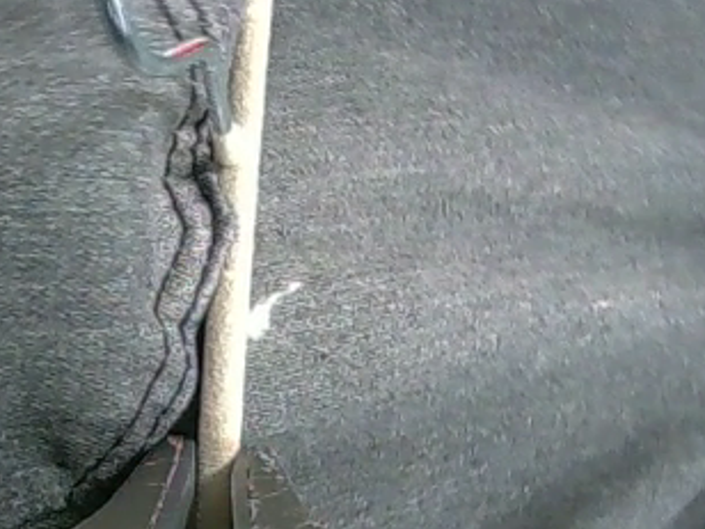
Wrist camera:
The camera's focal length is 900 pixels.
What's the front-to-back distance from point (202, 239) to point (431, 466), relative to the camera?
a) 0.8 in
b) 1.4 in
b)
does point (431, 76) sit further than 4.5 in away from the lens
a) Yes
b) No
a)
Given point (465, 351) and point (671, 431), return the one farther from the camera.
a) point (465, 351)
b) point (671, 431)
b)
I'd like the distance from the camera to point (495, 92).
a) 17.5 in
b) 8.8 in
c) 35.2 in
b)
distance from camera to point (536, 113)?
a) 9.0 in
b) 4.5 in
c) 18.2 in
a)
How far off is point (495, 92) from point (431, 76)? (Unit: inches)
0.8 in
